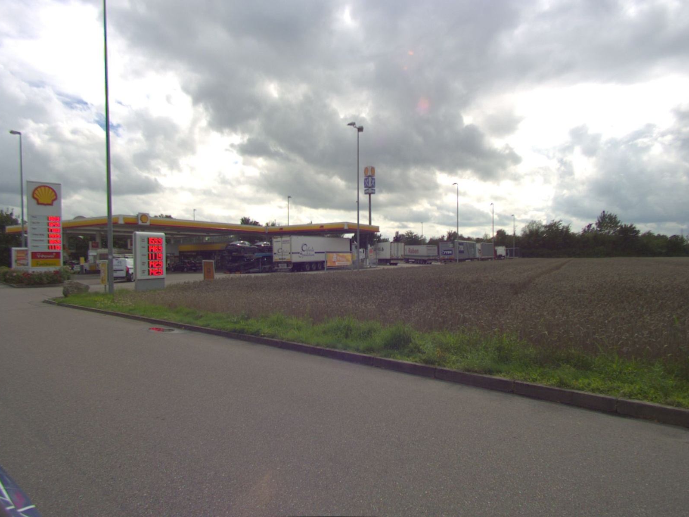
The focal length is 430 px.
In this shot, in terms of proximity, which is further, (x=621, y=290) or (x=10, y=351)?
(x=621, y=290)

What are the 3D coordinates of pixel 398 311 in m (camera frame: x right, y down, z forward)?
(1.01, 0.96, 8.02)

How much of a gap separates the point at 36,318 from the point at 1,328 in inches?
79.8

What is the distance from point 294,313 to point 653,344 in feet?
20.7

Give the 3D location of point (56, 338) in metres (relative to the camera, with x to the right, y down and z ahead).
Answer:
(-5.81, 1.57, 8.51)

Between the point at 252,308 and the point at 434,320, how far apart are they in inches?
181

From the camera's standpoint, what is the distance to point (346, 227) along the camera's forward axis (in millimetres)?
53212

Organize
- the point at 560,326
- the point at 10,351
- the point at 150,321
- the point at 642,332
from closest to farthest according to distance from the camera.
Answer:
the point at 642,332 → the point at 560,326 → the point at 10,351 → the point at 150,321

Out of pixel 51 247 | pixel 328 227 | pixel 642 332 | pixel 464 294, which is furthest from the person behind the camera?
pixel 328 227

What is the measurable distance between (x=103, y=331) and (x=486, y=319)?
820 centimetres

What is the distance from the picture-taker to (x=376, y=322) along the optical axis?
321 inches

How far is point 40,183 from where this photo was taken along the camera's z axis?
29.8 metres

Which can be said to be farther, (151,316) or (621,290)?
(151,316)

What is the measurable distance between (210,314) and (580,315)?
7991mm

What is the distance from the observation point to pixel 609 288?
35.0 feet

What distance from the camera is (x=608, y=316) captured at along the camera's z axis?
22.4 feet

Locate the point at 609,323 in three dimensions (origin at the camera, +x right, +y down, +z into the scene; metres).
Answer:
(3.79, 0.90, 6.28)

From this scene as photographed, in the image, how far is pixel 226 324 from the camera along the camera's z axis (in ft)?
30.8

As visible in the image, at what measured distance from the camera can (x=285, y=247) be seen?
1859 inches

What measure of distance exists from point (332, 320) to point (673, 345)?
18.1 feet

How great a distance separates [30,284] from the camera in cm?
2779

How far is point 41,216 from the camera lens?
29863 mm

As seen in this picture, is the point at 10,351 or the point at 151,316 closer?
the point at 10,351
